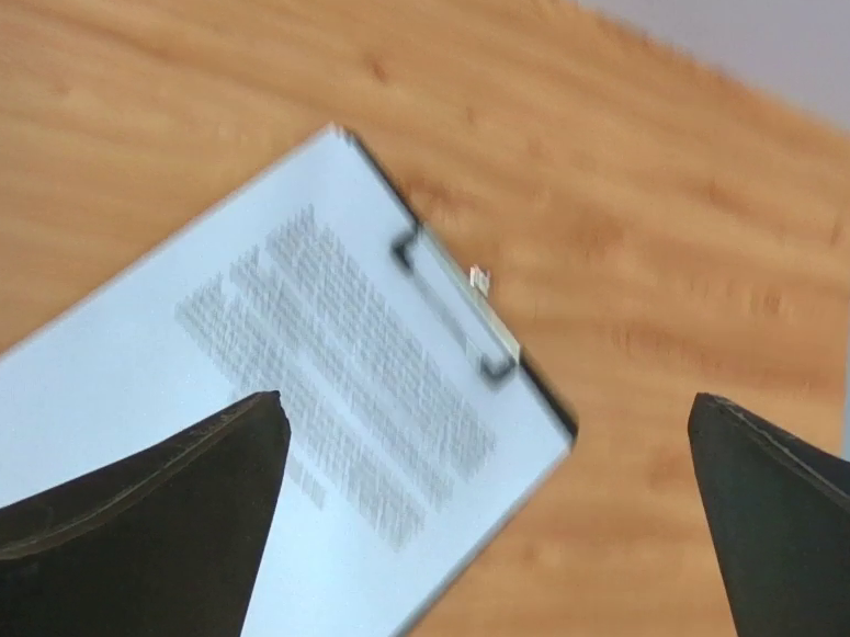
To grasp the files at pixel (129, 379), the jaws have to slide left.
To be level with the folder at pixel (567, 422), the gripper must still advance 141 millimetres.
